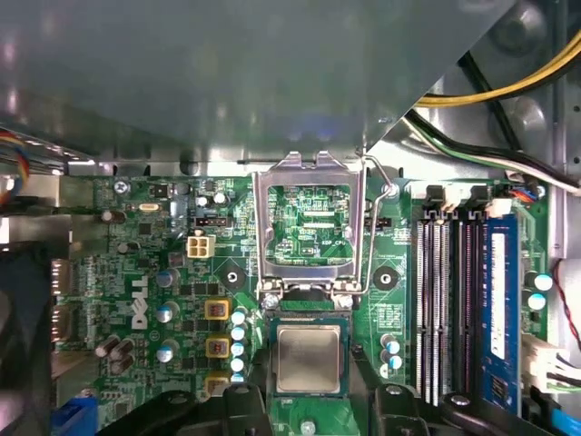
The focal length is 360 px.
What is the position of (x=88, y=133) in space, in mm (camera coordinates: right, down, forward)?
(-74, -32, 130)

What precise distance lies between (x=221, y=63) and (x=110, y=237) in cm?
13.7

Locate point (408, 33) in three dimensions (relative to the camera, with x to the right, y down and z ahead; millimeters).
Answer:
(20, -32, 60)

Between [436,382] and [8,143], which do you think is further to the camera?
[436,382]

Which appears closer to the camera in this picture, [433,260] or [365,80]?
[365,80]

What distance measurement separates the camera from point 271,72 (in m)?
0.08

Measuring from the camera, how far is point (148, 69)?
0.07 m

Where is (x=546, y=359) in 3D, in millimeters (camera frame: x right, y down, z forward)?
(110, 59, 152)

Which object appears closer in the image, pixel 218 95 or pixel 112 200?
pixel 218 95

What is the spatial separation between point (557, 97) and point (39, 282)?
0.813ft

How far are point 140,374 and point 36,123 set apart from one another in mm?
124

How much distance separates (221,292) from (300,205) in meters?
0.06

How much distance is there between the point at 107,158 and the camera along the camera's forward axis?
178 millimetres

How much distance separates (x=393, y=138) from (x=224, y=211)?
94 millimetres

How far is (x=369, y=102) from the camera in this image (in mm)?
93

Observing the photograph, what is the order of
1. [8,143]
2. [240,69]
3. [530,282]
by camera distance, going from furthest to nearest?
[530,282]
[8,143]
[240,69]

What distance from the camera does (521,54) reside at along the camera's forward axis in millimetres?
187

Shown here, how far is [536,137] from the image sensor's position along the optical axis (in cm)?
18.6

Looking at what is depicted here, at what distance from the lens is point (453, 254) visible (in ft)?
0.57

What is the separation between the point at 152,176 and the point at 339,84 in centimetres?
12.6

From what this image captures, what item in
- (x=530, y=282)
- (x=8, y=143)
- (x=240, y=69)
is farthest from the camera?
(x=530, y=282)

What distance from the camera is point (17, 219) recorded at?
0.15 metres

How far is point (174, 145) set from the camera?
0.482ft
